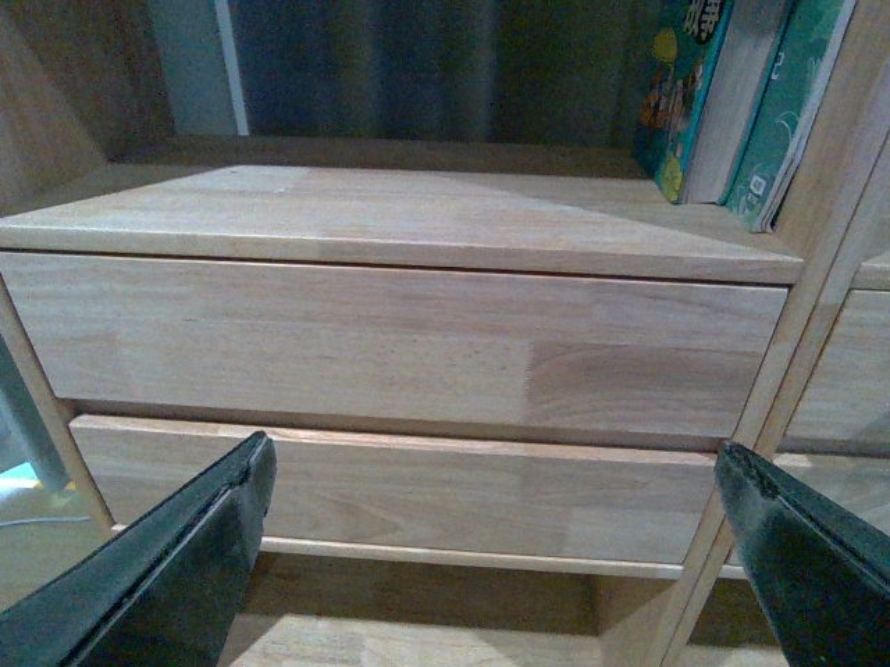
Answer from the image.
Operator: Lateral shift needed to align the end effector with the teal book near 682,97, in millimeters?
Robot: 183 mm right
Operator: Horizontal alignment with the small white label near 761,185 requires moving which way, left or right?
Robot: Right
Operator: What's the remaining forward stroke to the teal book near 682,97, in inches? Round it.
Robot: Approx. 16 in
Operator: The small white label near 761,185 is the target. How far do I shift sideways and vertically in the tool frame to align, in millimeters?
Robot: 217 mm right; 31 mm down
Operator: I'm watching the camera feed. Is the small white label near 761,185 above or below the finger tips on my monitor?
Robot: Above
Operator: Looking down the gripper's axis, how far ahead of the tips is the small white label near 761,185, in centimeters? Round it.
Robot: Approx. 32 cm
